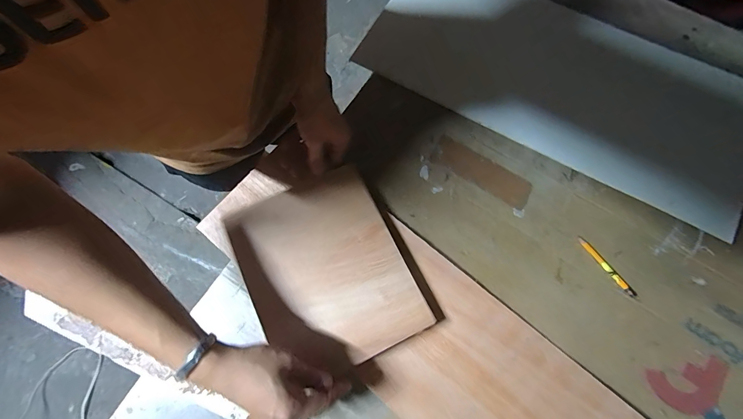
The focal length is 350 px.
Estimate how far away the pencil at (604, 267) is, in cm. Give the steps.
Edges: (578, 236), (635, 298)
True size across the line of sight ≈ 11.9 cm
Apparent size = √((635 − 578)² + (298 − 236)²) = 84 px
Depth = focal length × true size / apparent size = 350 × 11.9 / 84 = 49.6 cm
